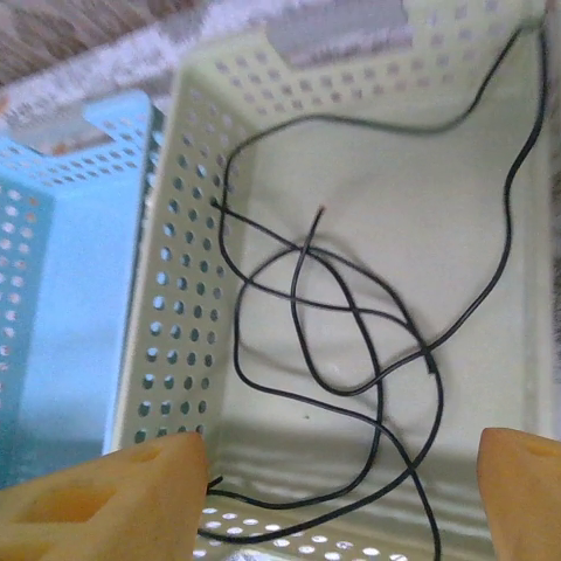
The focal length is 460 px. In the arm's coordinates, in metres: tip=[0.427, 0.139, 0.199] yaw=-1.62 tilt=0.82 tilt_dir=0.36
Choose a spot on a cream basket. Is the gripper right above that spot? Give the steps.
Cream basket: pixel (175, 351)
Going straight down, the gripper lands at: (466, 430)
Offset right in the picture ~ -0.158 m
Offset up in the picture ~ 0.048 m
Picture right, in the arm's axes = (cos(yaw), sin(yaw)) = (cos(-1.62), sin(-1.62)) = (-0.049, -0.999)
Picture up, in the arm's axes = (-sin(yaw), cos(yaw)) = (0.999, -0.049)
Move = offset right * picture right + offset up * picture up = -0.158 * (-0.049, -0.999) + 0.048 * (0.999, -0.049) = (0.056, 0.155) m
New position = tip + move = (0.427, 0.139) + (0.056, 0.155) = (0.483, 0.294) m
Distance to move = sqrt(0.056**2 + 0.155**2) = 0.165 m
Lined up (within 0.02 m)? 0.165 >= 0.02, so no
